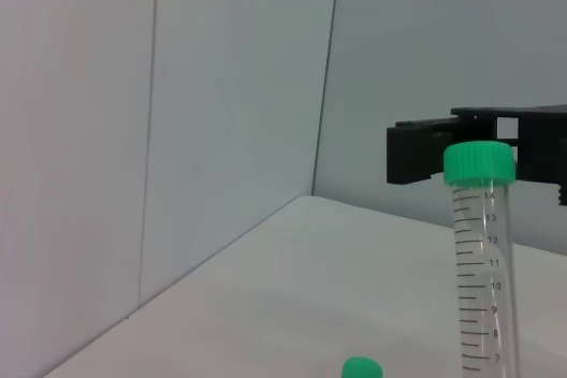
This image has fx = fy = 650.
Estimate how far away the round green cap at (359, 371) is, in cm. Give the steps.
Real span ≈ 2.0 cm
Edge pixels: (342, 371), (382, 371)
Span in pixels = 382 - 342 = 40 px
Distance from the camera = focal length · real span / span in pixels = 650 · 2.0 / 40 = 32.5 cm
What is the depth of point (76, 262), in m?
0.481
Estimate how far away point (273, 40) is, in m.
0.722
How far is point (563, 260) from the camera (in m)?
0.813
